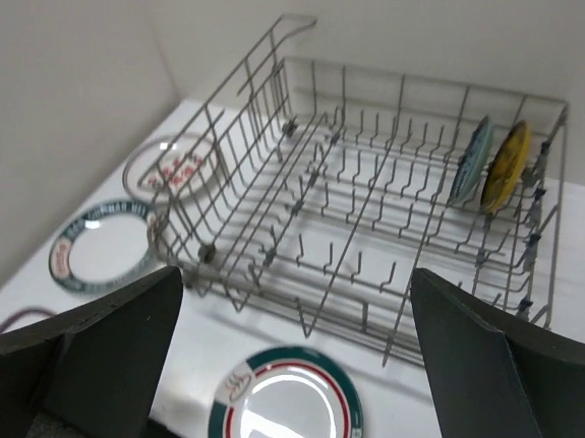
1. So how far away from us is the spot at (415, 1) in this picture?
Close to 23.1 in.
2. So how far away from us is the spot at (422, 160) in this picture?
Close to 29.5 in.
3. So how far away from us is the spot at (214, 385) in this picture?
Close to 21.8 in.
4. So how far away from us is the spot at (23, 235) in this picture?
Close to 29.1 in.
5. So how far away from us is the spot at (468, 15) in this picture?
Close to 22.4 in.
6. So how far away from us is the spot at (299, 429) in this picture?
Close to 19.6 in.
